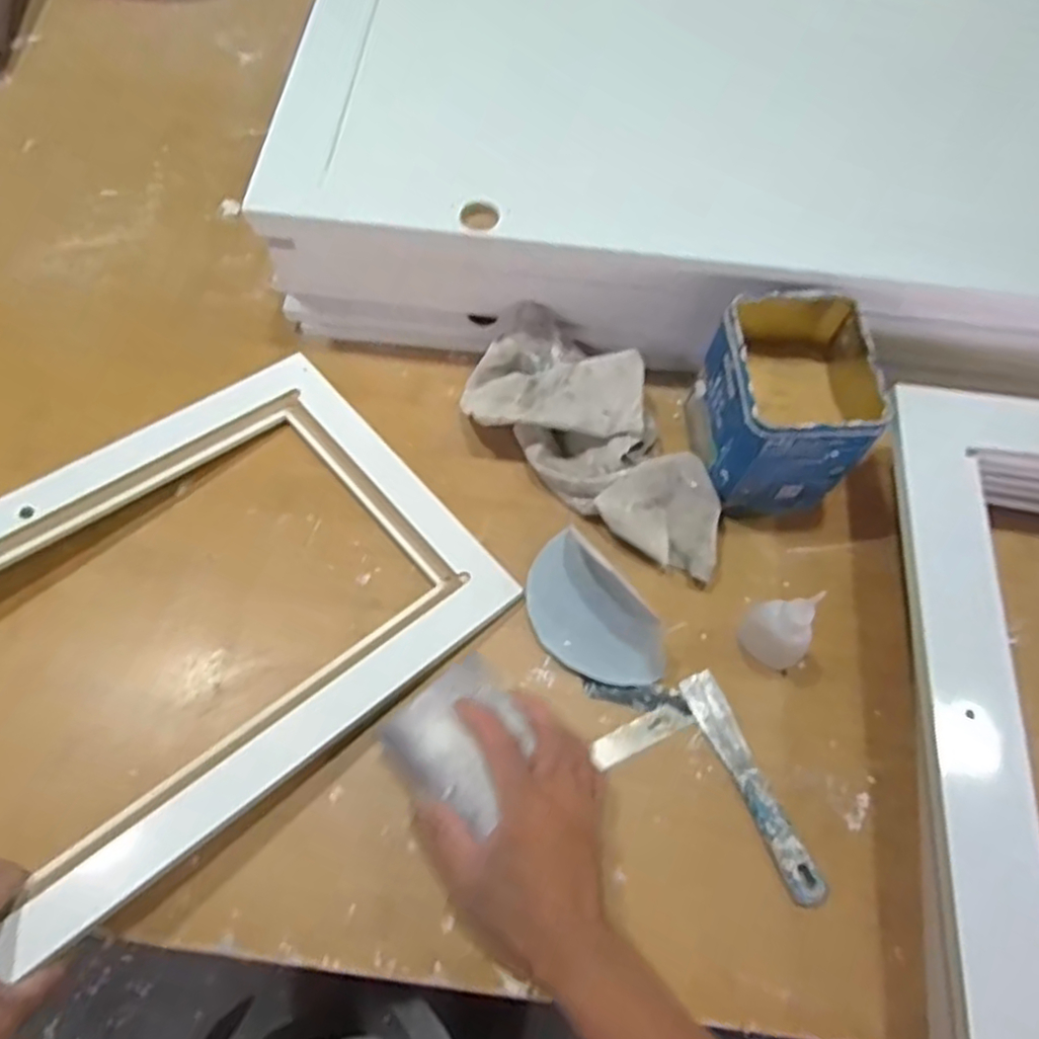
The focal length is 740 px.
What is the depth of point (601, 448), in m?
0.504
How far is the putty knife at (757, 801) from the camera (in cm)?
44.7
